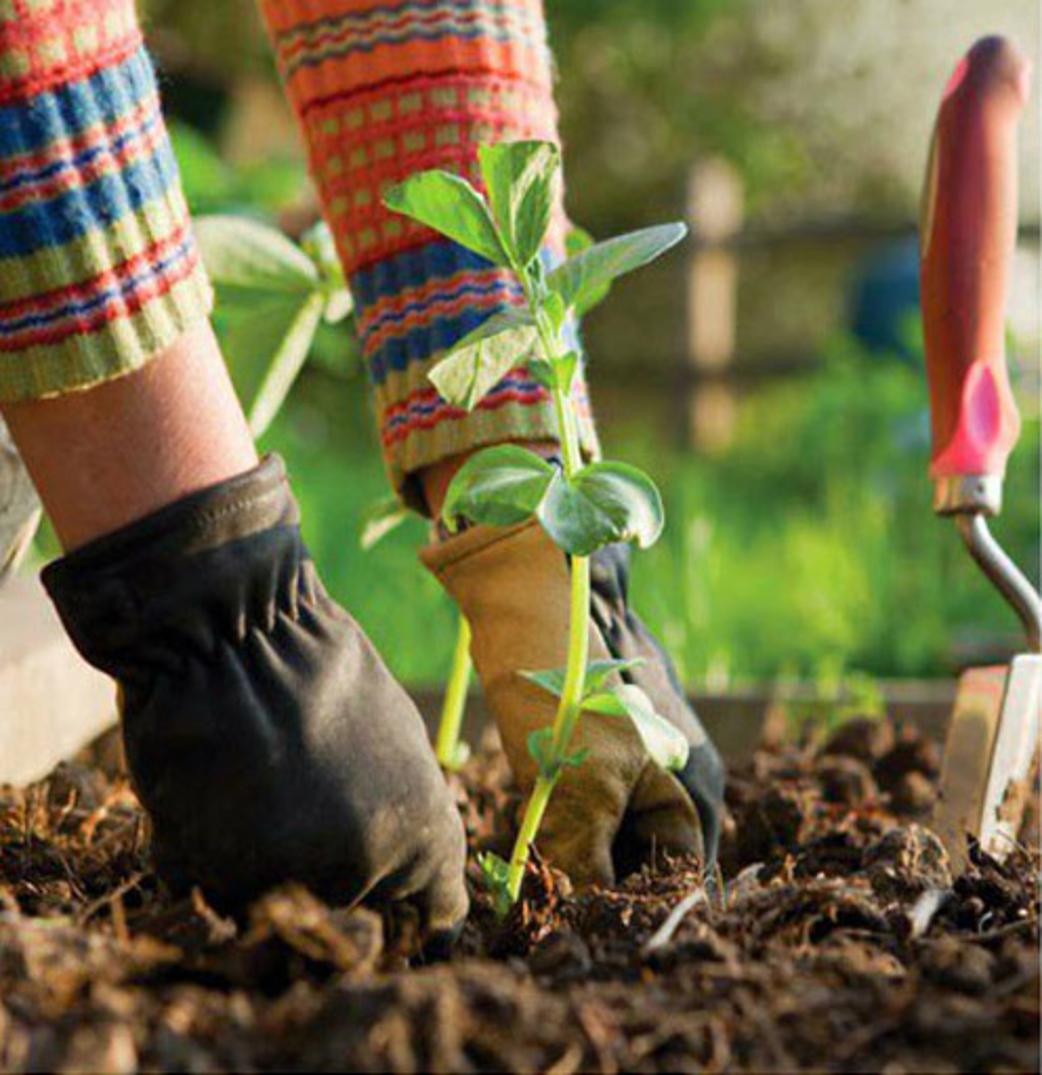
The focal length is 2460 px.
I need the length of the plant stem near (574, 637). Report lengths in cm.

It's about 19.6 cm long.

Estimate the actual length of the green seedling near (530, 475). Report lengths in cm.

About 23.2 cm.

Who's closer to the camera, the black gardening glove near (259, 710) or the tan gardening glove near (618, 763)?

The black gardening glove is closer.

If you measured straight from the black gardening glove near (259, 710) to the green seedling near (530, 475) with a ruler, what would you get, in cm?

About 10.9 cm.

